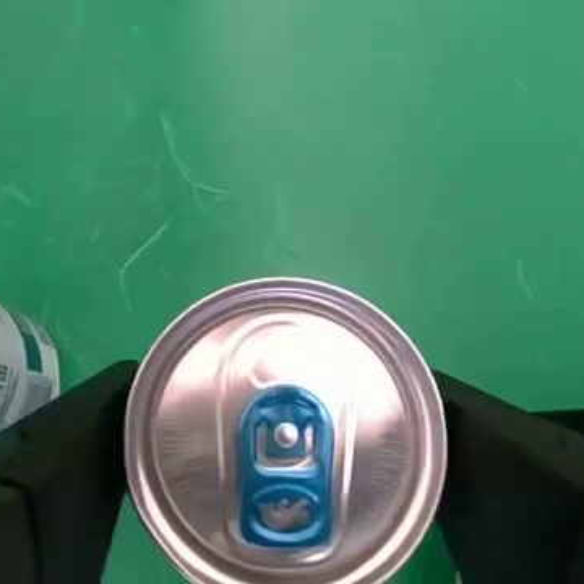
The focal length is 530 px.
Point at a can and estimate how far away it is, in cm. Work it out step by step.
Pixel: (286, 427)
Opposite edges: (125, 430), (445, 430)
Apparent size = 445 - 125 = 320 px
Physical size ≈ 4.9 cm
Distance from the camera = focal length × physical size / apparent size = 530 × 4.9 / 320 = 8.1 cm
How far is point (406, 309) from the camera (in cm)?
23.0
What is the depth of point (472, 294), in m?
0.230
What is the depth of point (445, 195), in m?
0.244
